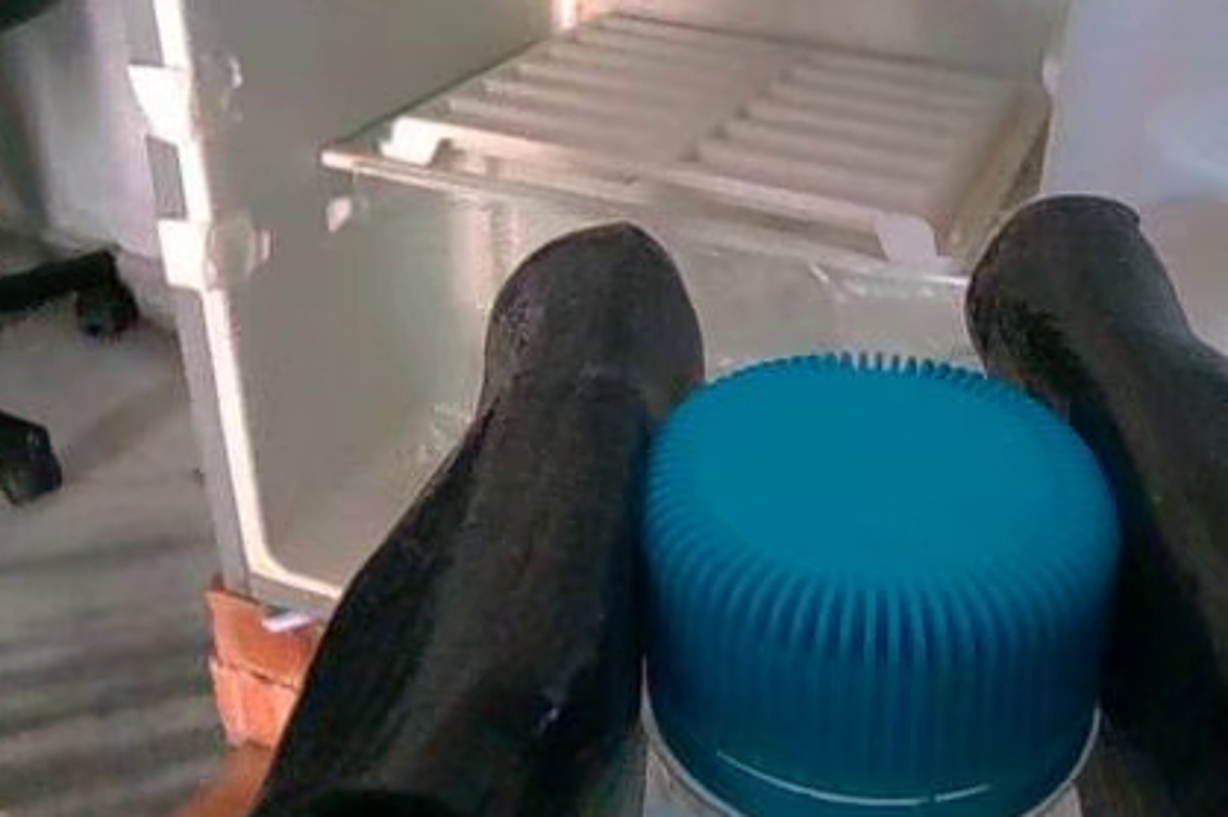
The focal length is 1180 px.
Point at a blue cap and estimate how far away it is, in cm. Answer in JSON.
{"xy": [876, 533], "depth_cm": 6.6}
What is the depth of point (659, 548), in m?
0.068
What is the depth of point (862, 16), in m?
0.759
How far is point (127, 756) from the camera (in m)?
0.830
